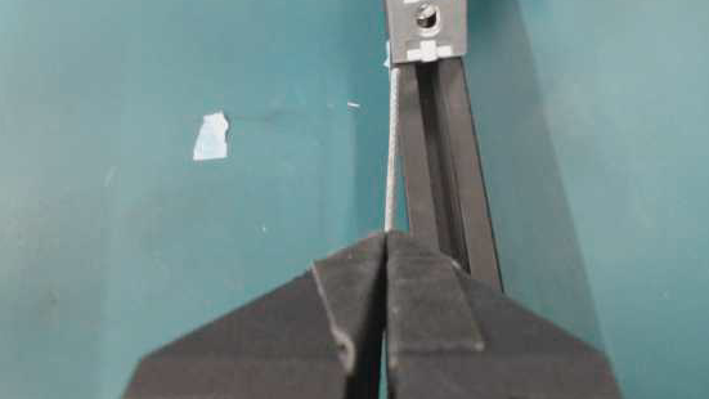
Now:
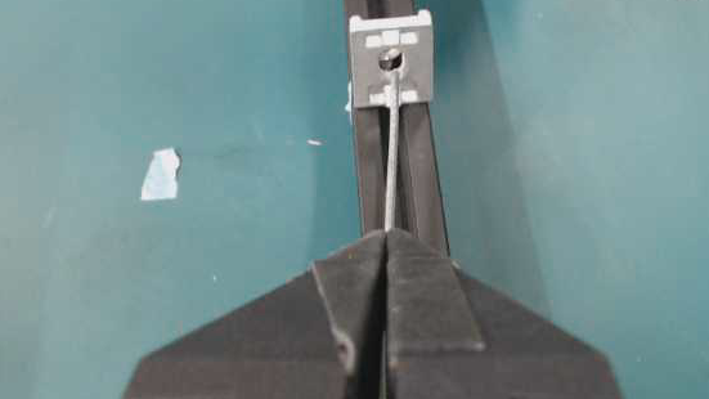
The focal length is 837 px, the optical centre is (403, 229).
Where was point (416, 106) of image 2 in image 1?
[450, 59]
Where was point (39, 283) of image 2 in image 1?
[101, 236]
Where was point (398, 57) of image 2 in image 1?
[433, 13]
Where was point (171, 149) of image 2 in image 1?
[220, 113]
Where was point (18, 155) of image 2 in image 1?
[78, 121]
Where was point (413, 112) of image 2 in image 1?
[448, 64]
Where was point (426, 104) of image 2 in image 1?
[460, 58]
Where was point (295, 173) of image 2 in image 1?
[336, 132]
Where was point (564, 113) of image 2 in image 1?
[590, 72]
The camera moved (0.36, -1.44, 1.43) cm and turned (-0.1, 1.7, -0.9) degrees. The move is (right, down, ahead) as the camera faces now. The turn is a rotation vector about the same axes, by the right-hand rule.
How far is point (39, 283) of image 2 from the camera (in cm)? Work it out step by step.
Same point in image 1: (101, 236)
Lens distortion: small
With the camera's turn undone = (101, 236) rotated by (0.1, -1.7, 0.9) degrees = (73, 230)
Parallax in y = 230 - 283 = -53 px
Pixels from centre = 230 - 229 = 1 px
Depth = (focal length * move down - pixels from centre * move ahead) / parallax = (837 * (-1.44) - 1 * 1.43) / (-53) = (-1205.28 - 1.43) / (-53) = -1206.71 / (-53) = 22.8 cm
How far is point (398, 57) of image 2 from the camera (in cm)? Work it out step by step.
Same point in image 1: (433, 13)
Lens distortion: small
With the camera's turn undone = (433, 13) rotated by (0.1, -1.7, 0.9) degrees = (412, 12)
Parallax in y = 12 - 57 = -45 px
Pixels from centre = 12 - 229 = -217 px
Depth = (focal length * move down - pixels from centre * move ahead) / parallax = (837 * (-1.44) - (-217) * 1.43) / (-45) = (-1205.28 - (-310.31)) / (-45) = -894.97 / (-45) = 19.9 cm
